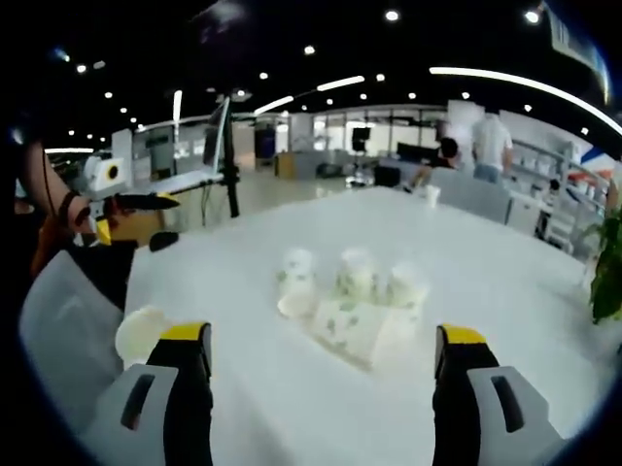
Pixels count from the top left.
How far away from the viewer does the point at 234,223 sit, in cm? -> 59.9 cm
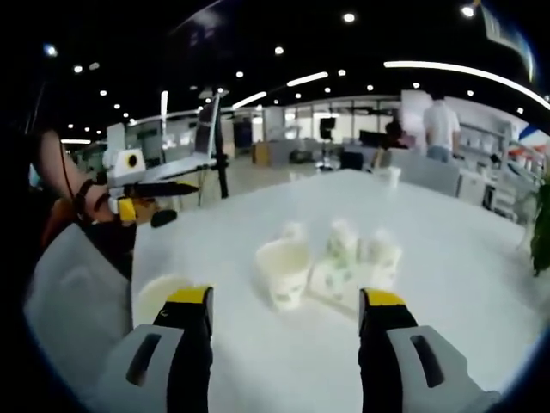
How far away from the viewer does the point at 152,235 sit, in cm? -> 42.3 cm
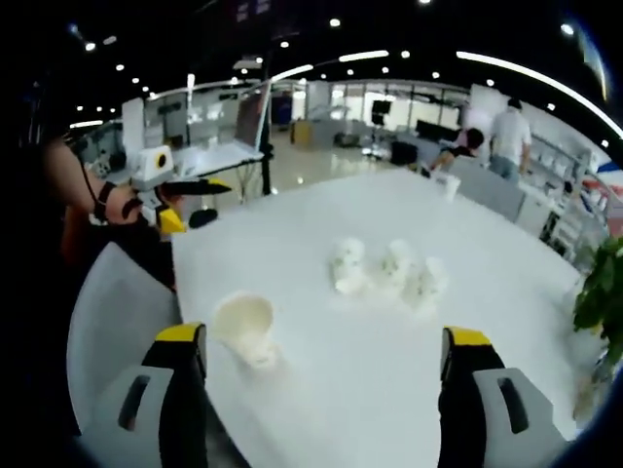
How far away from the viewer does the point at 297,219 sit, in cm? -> 56.5 cm
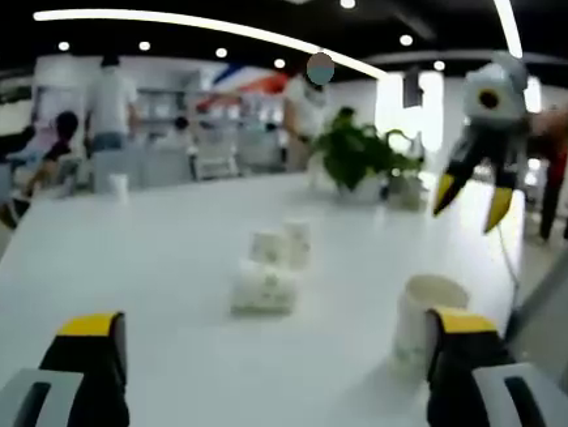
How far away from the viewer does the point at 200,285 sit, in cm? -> 41.4 cm
